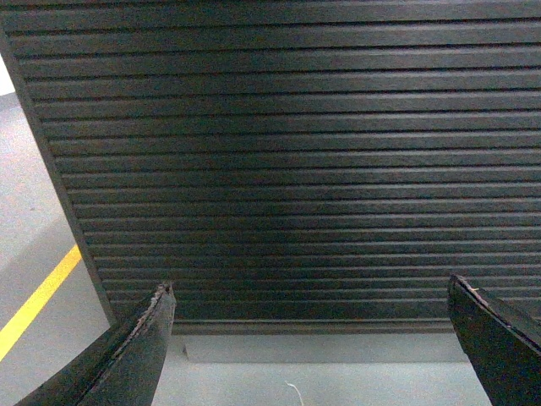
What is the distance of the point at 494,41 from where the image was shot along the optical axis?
1.126ft

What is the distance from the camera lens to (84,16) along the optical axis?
0.339m

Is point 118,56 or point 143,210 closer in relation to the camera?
point 118,56

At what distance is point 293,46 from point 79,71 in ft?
0.763

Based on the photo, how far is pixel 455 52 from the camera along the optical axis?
34.8cm

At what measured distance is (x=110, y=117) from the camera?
38.9 cm

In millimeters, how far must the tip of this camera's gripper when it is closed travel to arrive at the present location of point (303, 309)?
458

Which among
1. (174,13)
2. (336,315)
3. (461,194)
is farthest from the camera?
(336,315)

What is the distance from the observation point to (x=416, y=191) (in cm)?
43.0

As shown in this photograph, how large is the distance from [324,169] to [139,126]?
224mm

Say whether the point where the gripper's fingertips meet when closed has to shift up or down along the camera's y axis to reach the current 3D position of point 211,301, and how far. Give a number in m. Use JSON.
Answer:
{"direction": "down", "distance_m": 0.123}

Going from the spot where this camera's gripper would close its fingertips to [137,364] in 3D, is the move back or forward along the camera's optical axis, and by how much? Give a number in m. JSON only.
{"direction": "back", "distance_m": 0.023}

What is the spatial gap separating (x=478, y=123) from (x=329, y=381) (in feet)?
1.620

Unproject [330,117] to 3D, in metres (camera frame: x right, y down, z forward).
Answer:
(0.059, -0.104, 0.383)

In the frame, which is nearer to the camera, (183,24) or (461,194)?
(183,24)

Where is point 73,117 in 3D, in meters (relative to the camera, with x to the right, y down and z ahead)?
(-0.237, -0.108, 0.390)

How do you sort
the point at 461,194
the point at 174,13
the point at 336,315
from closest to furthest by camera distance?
the point at 174,13 < the point at 461,194 < the point at 336,315

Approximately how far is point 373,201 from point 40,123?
0.413 metres

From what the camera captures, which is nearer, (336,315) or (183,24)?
(183,24)

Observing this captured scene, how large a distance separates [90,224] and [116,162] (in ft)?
0.366

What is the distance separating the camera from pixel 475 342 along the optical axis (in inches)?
3.36

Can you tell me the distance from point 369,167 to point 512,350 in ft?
1.165

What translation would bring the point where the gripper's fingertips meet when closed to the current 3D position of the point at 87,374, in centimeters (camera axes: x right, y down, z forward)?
(-4.6, 0.9, -3.5)

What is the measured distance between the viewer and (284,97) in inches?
14.64

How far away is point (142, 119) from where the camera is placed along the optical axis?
388 millimetres

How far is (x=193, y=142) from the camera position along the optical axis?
0.401 meters

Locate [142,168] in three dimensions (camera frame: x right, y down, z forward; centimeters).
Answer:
(-16.9, -5.1, 42.1)
